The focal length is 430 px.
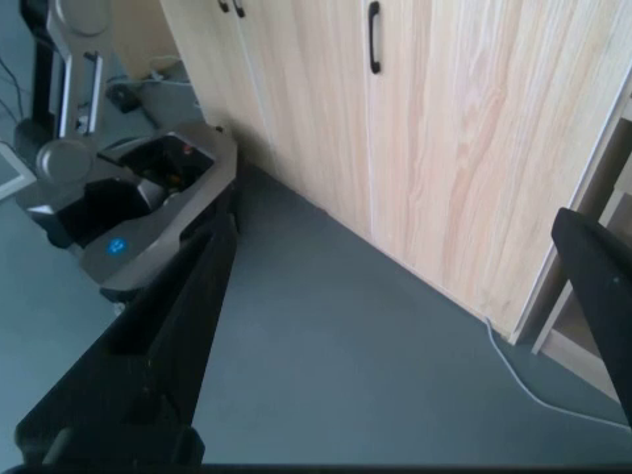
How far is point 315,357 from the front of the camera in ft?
3.372

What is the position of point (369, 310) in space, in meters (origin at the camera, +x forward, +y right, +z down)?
(1.086, 0.140, 0.189)

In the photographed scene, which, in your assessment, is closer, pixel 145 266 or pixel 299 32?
pixel 299 32

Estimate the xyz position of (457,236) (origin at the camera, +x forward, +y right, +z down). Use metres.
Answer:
(0.888, 0.301, 0.001)

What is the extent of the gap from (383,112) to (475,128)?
0.196m

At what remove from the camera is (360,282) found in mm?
1138

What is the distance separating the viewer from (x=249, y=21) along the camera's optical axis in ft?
3.156

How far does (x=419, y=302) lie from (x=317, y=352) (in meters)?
0.286

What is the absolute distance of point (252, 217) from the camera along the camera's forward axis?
1321 millimetres

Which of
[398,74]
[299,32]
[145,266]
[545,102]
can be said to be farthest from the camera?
[145,266]

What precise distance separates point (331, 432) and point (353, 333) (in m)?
0.233

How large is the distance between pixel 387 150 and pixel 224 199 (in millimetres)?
467

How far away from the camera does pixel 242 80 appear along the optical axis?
3.706ft

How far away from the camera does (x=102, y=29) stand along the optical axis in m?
0.863

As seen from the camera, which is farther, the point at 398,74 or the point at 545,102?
the point at 398,74

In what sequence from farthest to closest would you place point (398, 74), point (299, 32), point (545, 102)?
point (299, 32), point (398, 74), point (545, 102)

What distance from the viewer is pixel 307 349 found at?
104.2cm

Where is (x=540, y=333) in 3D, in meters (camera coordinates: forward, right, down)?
(0.935, 0.512, 0.222)

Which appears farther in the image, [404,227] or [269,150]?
[269,150]

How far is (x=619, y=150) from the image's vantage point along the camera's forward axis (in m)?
0.590

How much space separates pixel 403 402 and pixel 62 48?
0.973 metres

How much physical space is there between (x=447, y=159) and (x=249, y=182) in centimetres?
77.7

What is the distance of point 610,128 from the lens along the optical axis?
0.546 m
